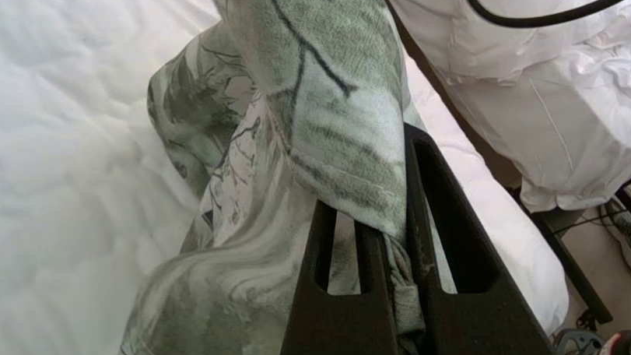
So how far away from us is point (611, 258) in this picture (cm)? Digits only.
167.5
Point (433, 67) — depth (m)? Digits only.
1.220
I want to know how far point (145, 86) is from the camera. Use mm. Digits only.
511
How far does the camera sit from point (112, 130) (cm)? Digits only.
47.2
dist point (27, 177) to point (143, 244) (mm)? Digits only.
107
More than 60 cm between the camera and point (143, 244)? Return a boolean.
False
